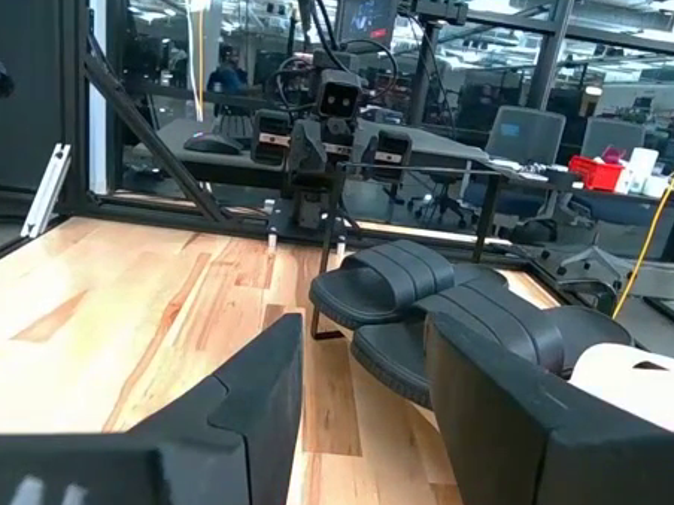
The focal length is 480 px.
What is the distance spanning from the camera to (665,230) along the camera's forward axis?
163.75 inches

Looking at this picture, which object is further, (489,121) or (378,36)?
(489,121)

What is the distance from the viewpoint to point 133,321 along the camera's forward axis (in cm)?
47.1

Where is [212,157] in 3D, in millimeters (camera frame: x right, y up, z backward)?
(-265, 203, -1020)

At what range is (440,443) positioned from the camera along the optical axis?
1.223 feet

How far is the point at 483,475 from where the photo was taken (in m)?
0.08

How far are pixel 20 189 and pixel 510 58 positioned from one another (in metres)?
3.60

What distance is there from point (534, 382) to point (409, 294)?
341 millimetres

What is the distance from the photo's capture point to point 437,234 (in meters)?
0.90

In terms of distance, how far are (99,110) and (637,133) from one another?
3741mm

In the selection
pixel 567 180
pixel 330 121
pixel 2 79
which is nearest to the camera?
pixel 330 121

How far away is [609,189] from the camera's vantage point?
241.7 centimetres

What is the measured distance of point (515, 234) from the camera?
3645 mm

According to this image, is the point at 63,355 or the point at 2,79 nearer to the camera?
the point at 63,355

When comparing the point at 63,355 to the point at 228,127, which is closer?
the point at 63,355

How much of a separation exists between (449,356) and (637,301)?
12.636 feet

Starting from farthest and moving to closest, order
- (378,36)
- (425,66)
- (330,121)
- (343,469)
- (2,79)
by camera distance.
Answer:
(425,66) > (378,36) > (2,79) > (330,121) > (343,469)

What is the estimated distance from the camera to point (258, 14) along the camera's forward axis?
3282 mm

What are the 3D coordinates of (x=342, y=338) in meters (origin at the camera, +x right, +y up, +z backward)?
(0.005, -0.089, -0.500)

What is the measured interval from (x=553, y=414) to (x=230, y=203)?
32.28 inches

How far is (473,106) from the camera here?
3.68 m

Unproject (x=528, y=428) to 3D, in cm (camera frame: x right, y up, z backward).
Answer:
(2.5, -2.3, -6.4)

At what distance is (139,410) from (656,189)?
2.79 meters
